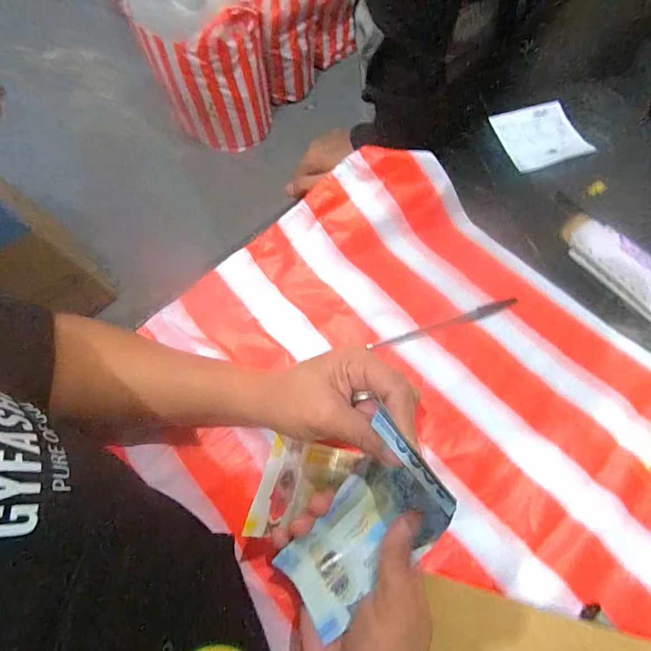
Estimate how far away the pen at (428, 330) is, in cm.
35.3
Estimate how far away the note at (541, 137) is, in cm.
44.4
